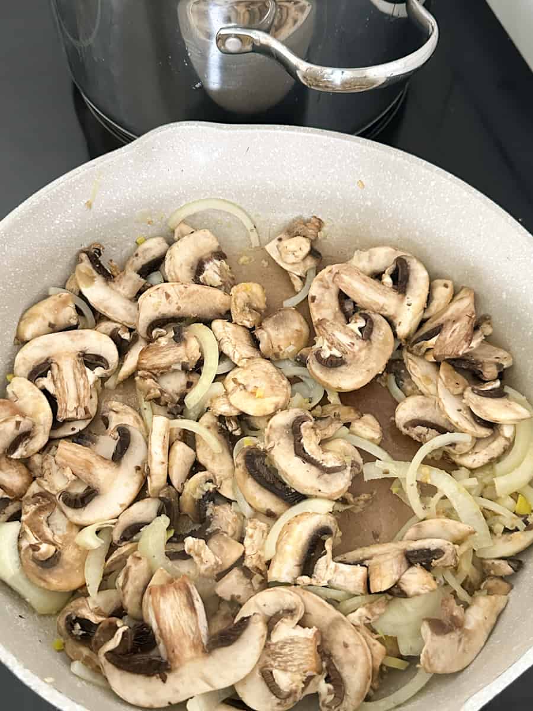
distance camera to the mushroom cap at pixel <179, 305> (cm) = 46.8
the translucent onion slice at pixel <215, 206> distance from lens (cm) = 48.7
camera range to the white mushroom slice at pixel <180, 650> (cm) = 38.9
pixel <129, 213> observed depth (cm) = 48.0
